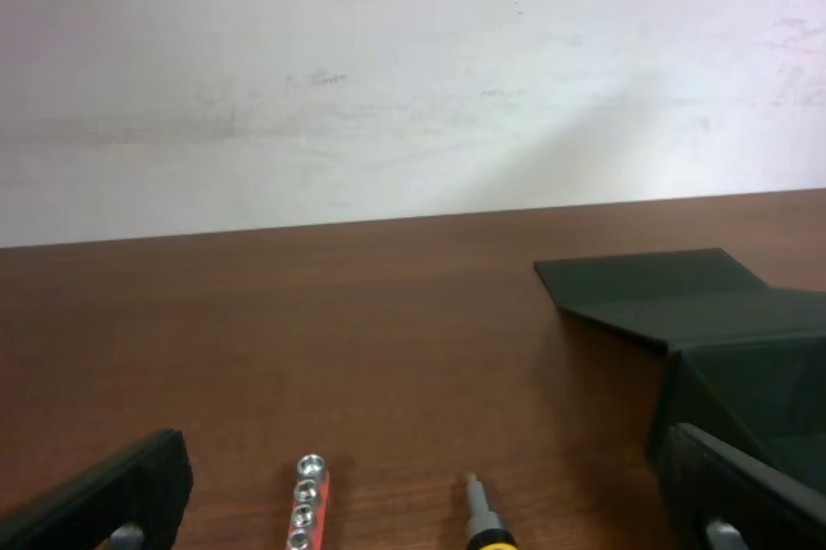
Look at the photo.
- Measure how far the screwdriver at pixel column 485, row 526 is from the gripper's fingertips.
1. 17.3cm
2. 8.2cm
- 1
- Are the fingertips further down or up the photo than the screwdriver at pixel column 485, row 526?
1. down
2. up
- 2
